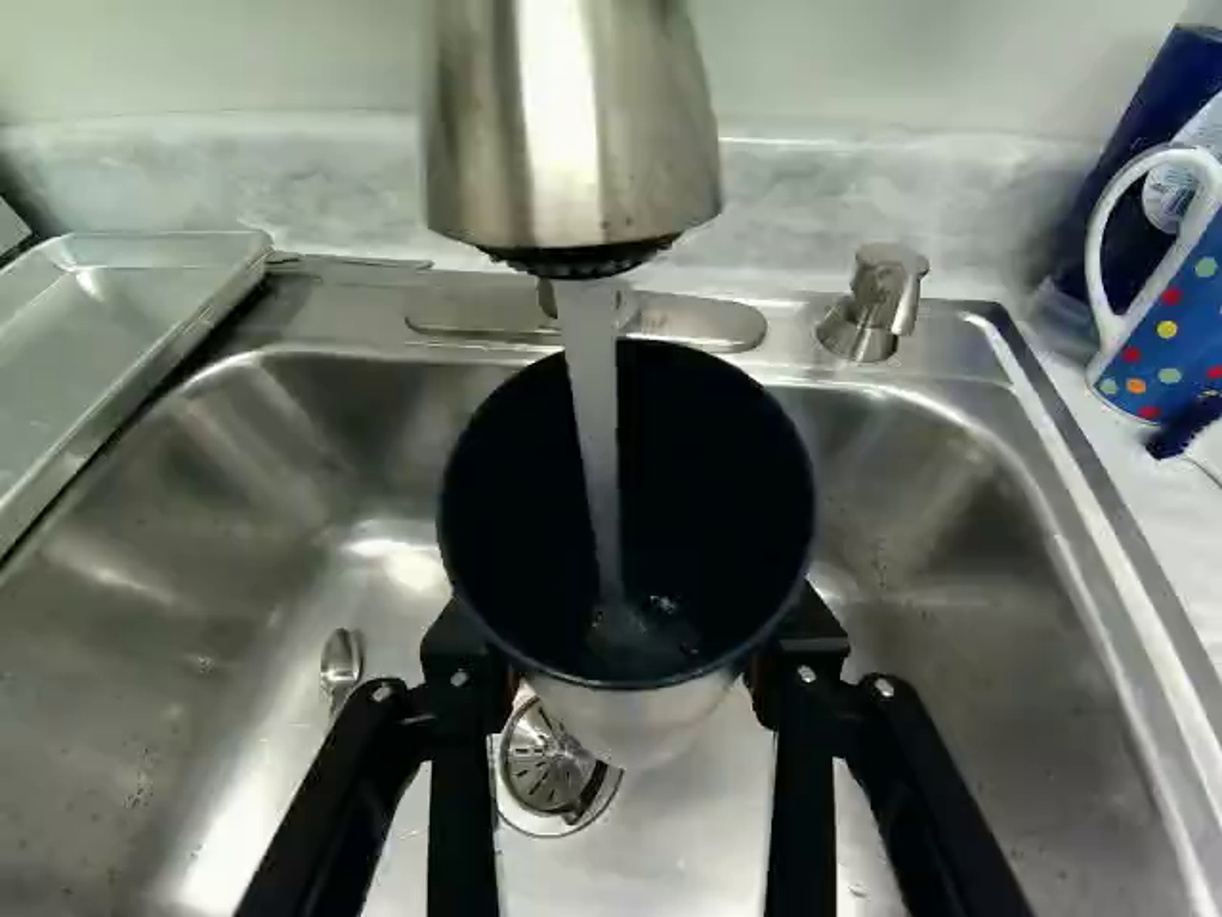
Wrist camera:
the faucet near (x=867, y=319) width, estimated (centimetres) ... 4.6
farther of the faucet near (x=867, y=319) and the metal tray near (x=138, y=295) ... metal tray
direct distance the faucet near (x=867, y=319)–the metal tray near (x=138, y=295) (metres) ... 0.558
